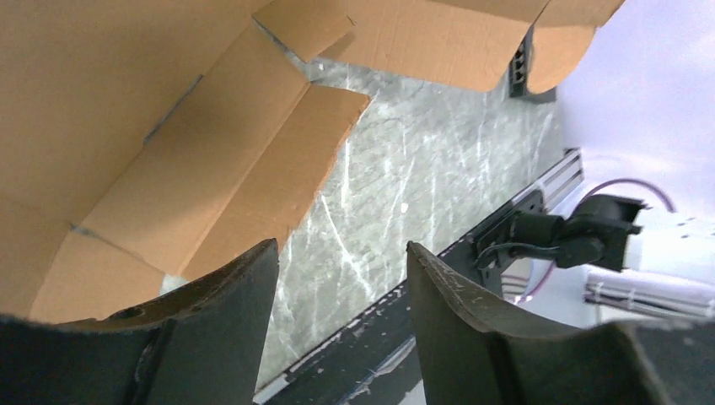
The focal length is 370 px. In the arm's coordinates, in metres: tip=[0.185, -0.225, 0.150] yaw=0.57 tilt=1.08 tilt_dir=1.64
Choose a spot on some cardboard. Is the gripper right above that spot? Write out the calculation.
Cardboard: pixel (169, 202)
Spot straight below the gripper: (212, 227)
Gap right in the image ~ -0.027 m
Gap up in the image ~ 0.016 m
Image right, in the arm's axes = (cos(yaw), sin(yaw)) = (cos(0.57), sin(0.57)) = (0.842, 0.540)
Image up, in the arm's axes = (-sin(yaw), cos(yaw)) = (-0.540, 0.842)
Move = gap right * image right + gap up * image up = -0.027 * (0.842, 0.540) + 0.016 * (-0.540, 0.842) = (-0.031, -0.001) m
Goal = tip + move = (0.185, -0.225) + (-0.031, -0.001) = (0.154, -0.226) m
Distance to move = sqrt((-0.031)**2 + (-0.001)**2) = 0.031 m
Lined up (within 0.02 m)? 0.031 >= 0.02, so no
